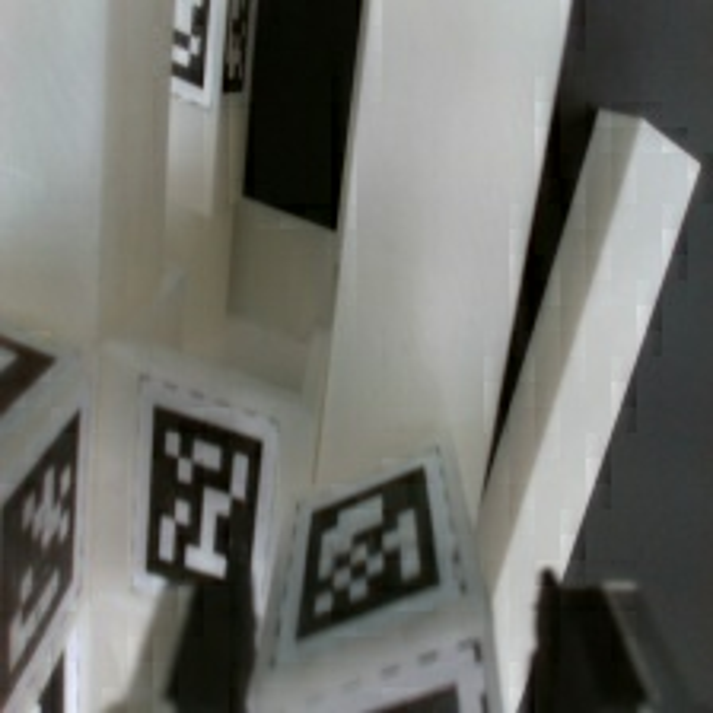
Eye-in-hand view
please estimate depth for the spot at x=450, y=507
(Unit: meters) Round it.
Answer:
Approx. 0.07 m.
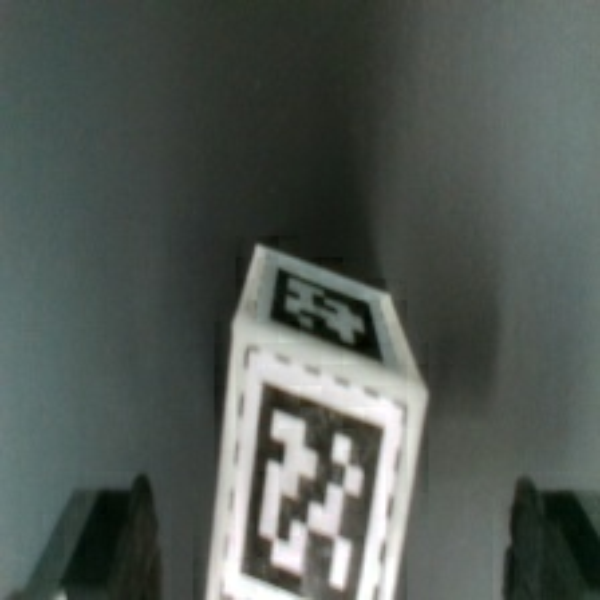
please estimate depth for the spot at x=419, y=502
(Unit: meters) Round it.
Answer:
Approx. 0.10 m.
